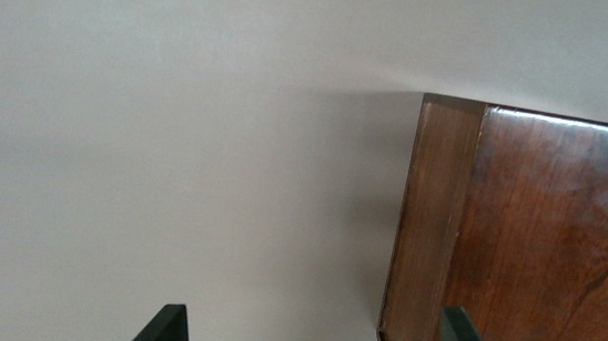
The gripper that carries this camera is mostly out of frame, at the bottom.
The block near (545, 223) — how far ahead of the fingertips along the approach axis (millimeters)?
approximately 202 mm
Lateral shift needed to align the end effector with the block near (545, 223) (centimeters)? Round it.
18 cm to the right
